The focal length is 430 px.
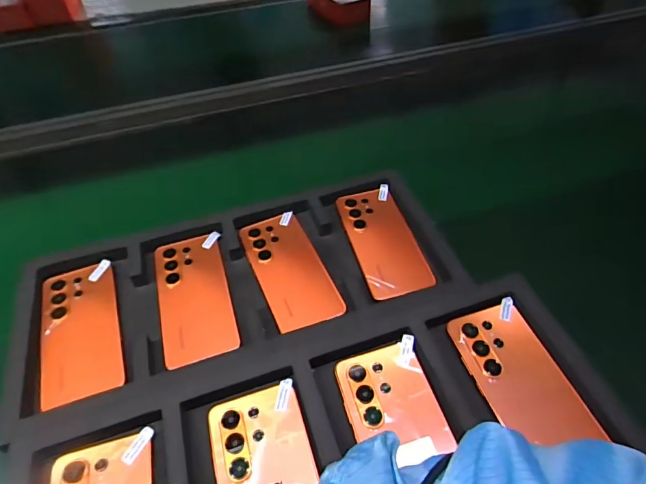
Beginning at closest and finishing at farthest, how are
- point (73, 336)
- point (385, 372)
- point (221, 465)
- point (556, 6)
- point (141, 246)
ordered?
point (221, 465) → point (385, 372) → point (73, 336) → point (141, 246) → point (556, 6)

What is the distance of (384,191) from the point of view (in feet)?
1.925

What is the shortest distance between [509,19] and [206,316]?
137.4cm

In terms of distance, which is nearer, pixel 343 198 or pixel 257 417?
pixel 257 417

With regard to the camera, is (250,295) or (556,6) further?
(556,6)

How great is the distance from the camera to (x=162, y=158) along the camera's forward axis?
1.061 meters

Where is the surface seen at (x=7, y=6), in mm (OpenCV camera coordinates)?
(-768, -576, 1075)

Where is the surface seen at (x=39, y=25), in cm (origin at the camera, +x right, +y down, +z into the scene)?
(-72.9, -55.7, 113.0)

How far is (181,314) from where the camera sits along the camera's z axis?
0.482 m

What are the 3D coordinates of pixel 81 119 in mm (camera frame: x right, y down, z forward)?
(-475, -240, 862)

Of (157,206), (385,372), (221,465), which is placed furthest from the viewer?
(157,206)

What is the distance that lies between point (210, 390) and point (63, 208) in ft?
2.595

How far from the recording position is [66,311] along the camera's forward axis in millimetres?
488

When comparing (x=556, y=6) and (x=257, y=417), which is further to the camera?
(x=556, y=6)

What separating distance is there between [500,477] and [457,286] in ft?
0.855

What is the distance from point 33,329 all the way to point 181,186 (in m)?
0.659

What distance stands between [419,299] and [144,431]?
29.0 cm

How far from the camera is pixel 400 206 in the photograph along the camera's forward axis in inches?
22.35

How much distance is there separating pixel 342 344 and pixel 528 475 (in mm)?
210

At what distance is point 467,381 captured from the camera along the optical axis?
1.278 ft

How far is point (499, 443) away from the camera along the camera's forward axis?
24.3cm

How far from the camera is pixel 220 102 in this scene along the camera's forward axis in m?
0.928

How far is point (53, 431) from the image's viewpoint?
376mm
